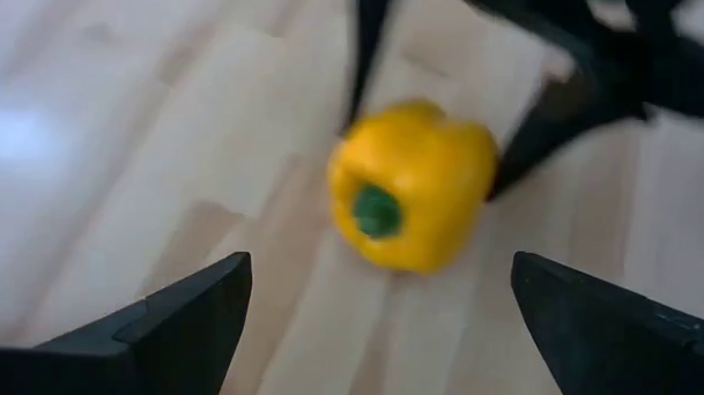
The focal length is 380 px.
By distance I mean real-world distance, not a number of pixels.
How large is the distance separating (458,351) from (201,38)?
27.1cm

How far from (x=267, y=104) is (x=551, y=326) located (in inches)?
8.57

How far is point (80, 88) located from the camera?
25.9 centimetres

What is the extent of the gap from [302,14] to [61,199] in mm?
206

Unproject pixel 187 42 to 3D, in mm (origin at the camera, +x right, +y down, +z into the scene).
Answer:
(-119, -113, 270)

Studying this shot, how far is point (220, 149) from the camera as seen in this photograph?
24.4 centimetres

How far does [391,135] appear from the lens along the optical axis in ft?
0.609

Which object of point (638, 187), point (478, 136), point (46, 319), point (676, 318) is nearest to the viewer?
point (676, 318)

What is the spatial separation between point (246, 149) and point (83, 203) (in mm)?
107

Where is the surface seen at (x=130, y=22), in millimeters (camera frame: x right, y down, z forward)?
(-165, -130, 276)

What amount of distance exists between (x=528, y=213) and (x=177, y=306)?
0.710 feet

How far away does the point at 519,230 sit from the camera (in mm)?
229

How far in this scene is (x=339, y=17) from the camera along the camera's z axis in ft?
0.908

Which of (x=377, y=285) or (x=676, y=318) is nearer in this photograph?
(x=676, y=318)

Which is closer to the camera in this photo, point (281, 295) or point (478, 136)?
point (478, 136)

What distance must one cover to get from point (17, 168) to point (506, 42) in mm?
344

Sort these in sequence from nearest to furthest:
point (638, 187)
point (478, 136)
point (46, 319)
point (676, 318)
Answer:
point (676, 318)
point (478, 136)
point (46, 319)
point (638, 187)

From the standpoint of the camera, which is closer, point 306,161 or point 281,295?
point 281,295

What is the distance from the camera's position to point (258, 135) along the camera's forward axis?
0.247 meters

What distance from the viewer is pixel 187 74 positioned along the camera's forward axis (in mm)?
262

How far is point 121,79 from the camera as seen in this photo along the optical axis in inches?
10.26

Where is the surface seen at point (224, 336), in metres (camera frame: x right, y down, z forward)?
(-0.030, 0.033, 0.088)

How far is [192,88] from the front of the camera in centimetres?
25.8
